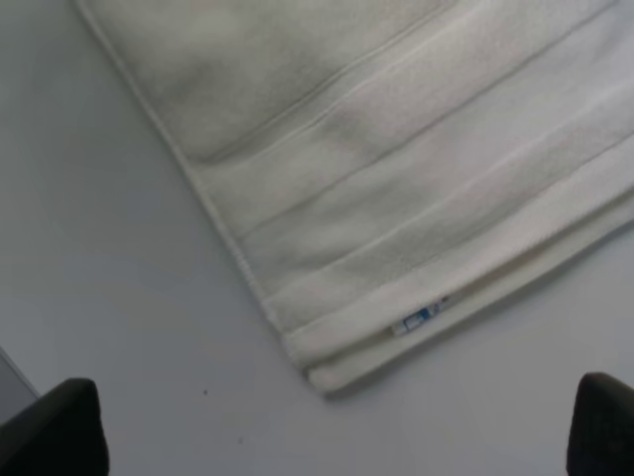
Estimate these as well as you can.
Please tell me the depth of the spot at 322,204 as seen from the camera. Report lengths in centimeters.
26.4 centimeters
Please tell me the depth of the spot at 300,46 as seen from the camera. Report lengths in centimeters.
26.4 centimeters
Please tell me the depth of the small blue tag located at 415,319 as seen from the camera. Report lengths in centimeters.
25.9 centimeters
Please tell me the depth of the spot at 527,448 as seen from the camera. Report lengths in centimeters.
25.6 centimeters
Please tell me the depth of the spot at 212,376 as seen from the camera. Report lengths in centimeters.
27.7 centimeters
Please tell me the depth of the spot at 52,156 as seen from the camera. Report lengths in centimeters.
28.5 centimeters
